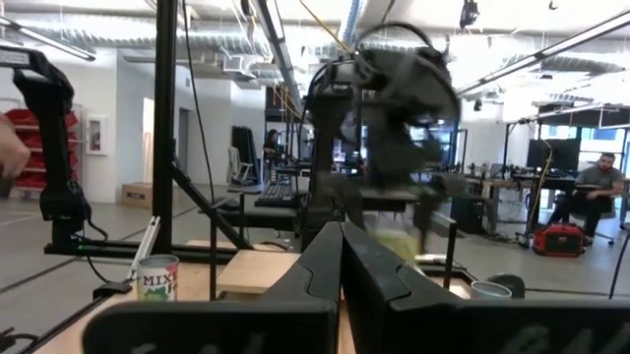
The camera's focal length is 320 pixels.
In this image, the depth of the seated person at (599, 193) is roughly 3.99 meters.
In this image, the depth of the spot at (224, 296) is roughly 0.59 meters.
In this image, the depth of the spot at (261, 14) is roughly 2.96 meters.
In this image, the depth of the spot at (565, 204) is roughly 4.17 meters.
